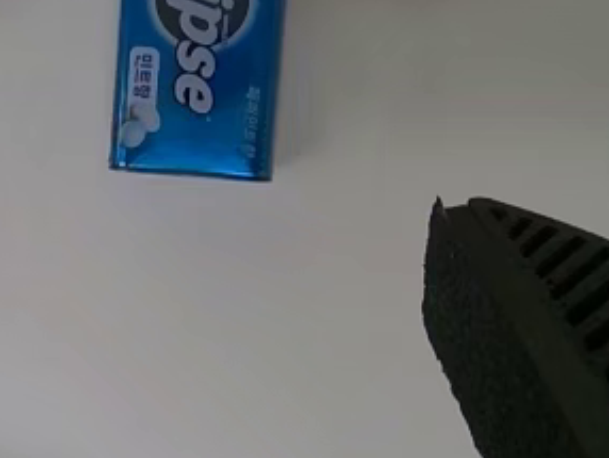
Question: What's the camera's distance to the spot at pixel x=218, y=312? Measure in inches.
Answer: 8.9

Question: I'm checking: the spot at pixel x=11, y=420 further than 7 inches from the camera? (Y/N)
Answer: Y

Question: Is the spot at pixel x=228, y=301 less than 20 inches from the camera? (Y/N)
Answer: Y

